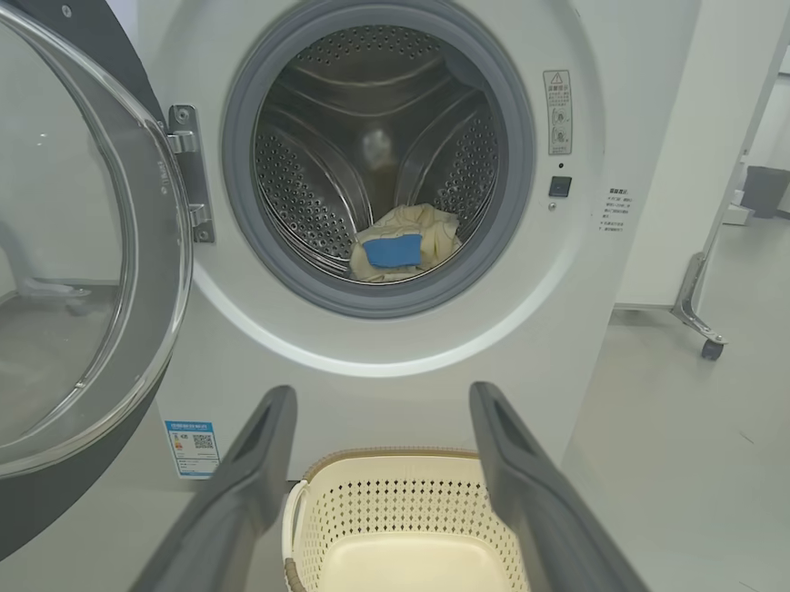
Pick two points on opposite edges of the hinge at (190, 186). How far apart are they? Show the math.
Actual size ≈ 13.6 cm
Edge pixels: (178, 105), (199, 243)
Size in the image = √((199 − 178)² + (243 − 105)²) = 140 px
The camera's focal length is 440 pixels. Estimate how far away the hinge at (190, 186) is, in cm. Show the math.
Depth = focal length × actual size ÷ size in the image = 440 × 13.6 ÷ 140 = 42.7 cm
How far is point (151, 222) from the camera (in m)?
0.34
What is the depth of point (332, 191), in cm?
79.0
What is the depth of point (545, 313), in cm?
52.5
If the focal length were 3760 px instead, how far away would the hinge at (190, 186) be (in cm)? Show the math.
Depth = focal length × actual size ÷ size in the image = 3760 × 13.6 ÷ 140 = 365.3 cm
